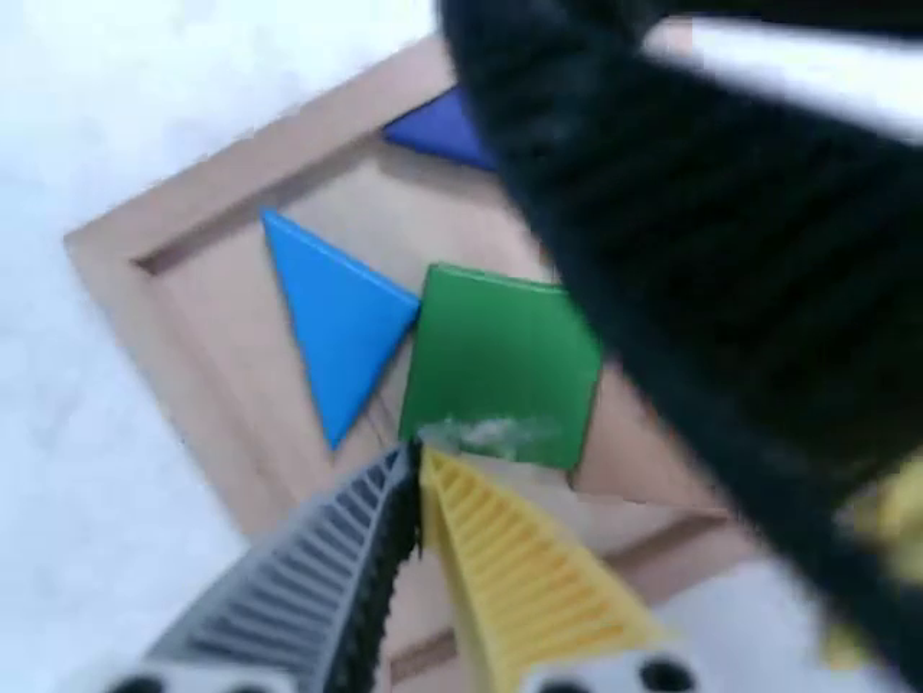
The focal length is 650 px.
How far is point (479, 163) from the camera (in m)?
0.123
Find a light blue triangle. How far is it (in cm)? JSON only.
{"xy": [339, 322], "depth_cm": 12.9}
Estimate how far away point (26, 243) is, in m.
0.130
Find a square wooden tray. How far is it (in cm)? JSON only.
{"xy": [143, 249], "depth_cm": 12.4}
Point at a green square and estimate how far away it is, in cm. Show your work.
Pixel: (502, 370)
Edge pixels: (411, 350), (595, 385)
Size in the image = √((595 - 411)² + (385 - 350)²) = 187 px
Physical size ≈ 3.8 cm
Depth = focal length × physical size / size in the image = 650 × 3.8 / 187 = 13.2 cm
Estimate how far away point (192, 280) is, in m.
0.130
